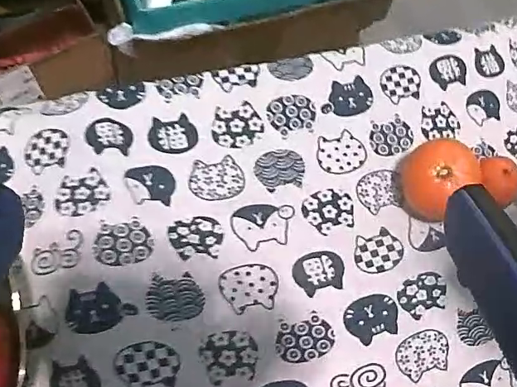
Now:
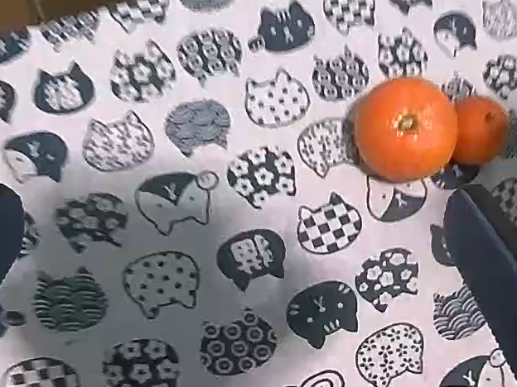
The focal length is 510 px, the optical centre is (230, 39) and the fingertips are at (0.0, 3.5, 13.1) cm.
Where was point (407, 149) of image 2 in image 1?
[442, 193]
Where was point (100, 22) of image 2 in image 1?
[204, 83]
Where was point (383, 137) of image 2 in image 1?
[423, 182]
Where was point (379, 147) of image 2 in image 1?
[420, 190]
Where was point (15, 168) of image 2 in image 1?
[133, 192]
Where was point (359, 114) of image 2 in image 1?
[405, 167]
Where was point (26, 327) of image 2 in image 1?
[138, 316]
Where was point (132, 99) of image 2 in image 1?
[229, 145]
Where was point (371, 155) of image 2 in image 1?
[413, 197]
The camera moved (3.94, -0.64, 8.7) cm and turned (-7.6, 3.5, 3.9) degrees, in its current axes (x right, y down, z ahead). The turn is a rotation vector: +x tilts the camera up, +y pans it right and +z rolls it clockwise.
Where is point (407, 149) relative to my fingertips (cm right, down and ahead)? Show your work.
Match in image 1: (442, 193)
Lens distortion: too large to triangulate
Depth by eye ≈ 26.7 cm
Right of the camera ≈ 9.8 cm
Down from the camera ≈ 6.1 cm
Offset = (right, down, depth) − fingertips = (9.8, 6.1, 26.7) − (0.0, 3.5, 13.1) = (9.8, 2.6, 13.6) cm
If I closed now, would that point be between the fingertips? no
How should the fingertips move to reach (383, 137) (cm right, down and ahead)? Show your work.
Match in image 1: (423, 182)
Lens distortion: too large to triangulate
Depth by eye ≈ 27.3 cm
Right of the camera ≈ 8.5 cm
Down from the camera ≈ 5.5 cm
Offset = (right, down, depth) − fingertips = (8.5, 5.5, 27.3) − (0.0, 3.5, 13.1) = (8.5, 2.0, 14.2) cm
If I closed now, would that point be between the fingertips? no
